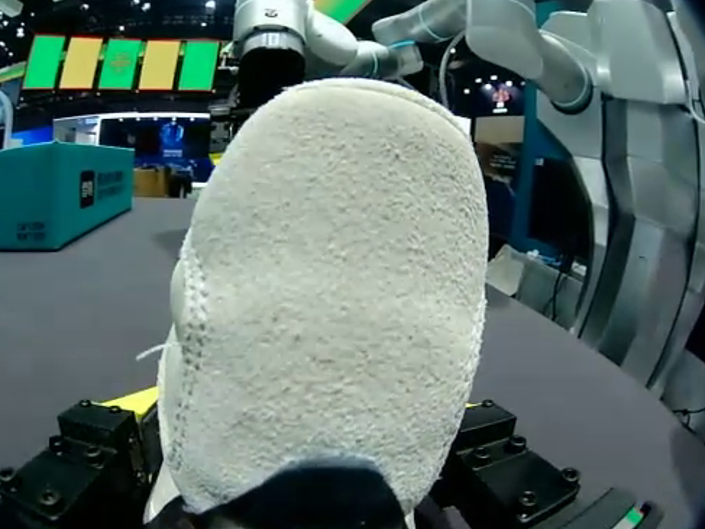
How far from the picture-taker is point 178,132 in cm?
464.0

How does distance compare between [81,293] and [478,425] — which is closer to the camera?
[478,425]

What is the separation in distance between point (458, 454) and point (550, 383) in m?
0.195

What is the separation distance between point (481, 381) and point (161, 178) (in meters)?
3.489

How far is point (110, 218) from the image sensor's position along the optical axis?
1.439ft

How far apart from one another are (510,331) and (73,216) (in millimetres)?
565

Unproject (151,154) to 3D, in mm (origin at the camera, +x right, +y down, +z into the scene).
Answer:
(-3612, -2129, 4522)

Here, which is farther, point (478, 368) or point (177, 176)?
point (177, 176)

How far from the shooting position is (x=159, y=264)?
28.4 centimetres

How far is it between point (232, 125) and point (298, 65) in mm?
98

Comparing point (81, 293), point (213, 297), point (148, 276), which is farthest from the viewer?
point (148, 276)

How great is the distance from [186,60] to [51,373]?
6209 mm

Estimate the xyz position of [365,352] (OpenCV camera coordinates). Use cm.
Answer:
(0.2, 1.4, 4.9)

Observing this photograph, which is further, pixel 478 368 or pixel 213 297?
pixel 478 368

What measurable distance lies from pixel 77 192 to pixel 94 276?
0.627ft

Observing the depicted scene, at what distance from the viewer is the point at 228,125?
0.954ft

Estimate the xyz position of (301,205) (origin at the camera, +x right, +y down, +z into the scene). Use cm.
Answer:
(-0.8, -1.0, 5.0)

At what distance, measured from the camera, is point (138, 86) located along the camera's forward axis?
12.691 feet

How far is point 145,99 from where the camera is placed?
413.3 cm

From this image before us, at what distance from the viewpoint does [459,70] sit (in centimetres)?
487.8

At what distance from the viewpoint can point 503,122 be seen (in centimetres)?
421.6

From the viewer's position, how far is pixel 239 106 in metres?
0.290

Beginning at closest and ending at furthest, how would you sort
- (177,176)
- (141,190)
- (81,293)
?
(81,293)
(141,190)
(177,176)
